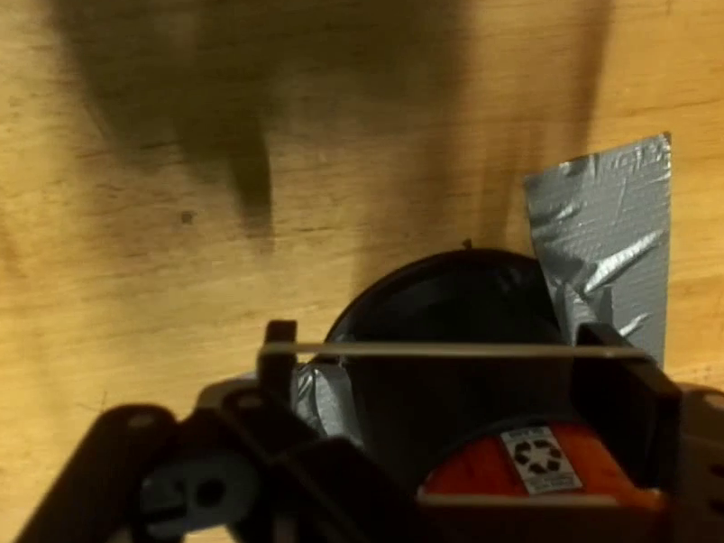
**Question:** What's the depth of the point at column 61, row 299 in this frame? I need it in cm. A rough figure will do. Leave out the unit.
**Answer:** 20

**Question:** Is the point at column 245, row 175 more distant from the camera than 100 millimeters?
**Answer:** Yes.

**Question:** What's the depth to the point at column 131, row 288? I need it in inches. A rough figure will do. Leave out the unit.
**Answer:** 8

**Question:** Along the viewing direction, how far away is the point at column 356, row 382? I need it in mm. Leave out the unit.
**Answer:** 227

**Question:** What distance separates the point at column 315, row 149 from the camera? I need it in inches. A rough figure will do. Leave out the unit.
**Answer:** 8

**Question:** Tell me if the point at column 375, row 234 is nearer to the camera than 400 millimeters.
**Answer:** Yes.

